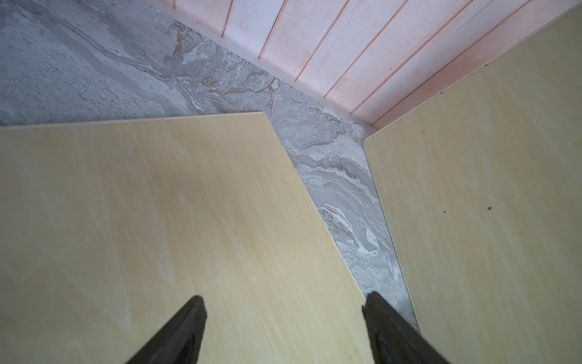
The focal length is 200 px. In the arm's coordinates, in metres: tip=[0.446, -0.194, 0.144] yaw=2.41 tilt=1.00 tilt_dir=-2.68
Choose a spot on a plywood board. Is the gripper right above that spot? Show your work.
Plywood board: at (150, 213)
Where the gripper would land: (220, 293)
Error right in the image ≈ -0.072 m
Error up in the image ≈ 0.063 m
Image right, in the arm's axes = (cos(yaw), sin(yaw)) = (cos(2.41), sin(2.41)) = (-0.744, 0.668)
Image up, in the arm's axes = (-sin(yaw), cos(yaw)) = (-0.668, -0.744)
Move = error right · image right + error up · image up = -0.072 · (-0.744, 0.668) + 0.063 · (-0.668, -0.744) = (0.011, -0.095) m
New position = tip + move = (0.446, -0.194) + (0.011, -0.095) = (0.457, -0.289) m
Distance to move = √(0.011² + (-0.095)²) = 0.096 m
Lined up (within 0.02 m)? 0.096 ≥ 0.02, so no
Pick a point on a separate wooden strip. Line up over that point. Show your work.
Separate wooden strip: at (483, 14)
Where the gripper would land: (220, 293)
Error right in the image ≈ 0.267 m
Error up in the image ≈ 0.328 m
Image right, in the arm's axes = (cos(yaw), sin(yaw)) = (cos(2.41), sin(2.41)) = (-0.744, 0.668)
Image up, in the arm's axes = (-sin(yaw), cos(yaw)) = (-0.668, -0.744)
Move = error right · image right + error up · image up = 0.267 · (-0.744, 0.668) + 0.328 · (-0.668, -0.744) = (-0.418, -0.066) m
New position = tip + move = (0.446, -0.194) + (-0.418, -0.066) = (0.028, -0.260) m
Distance to move = √((-0.418)² + (-0.066)²) = 0.423 m
Lined up to begin with (within 0.02 m)? 0.423 ≥ 0.02, so no
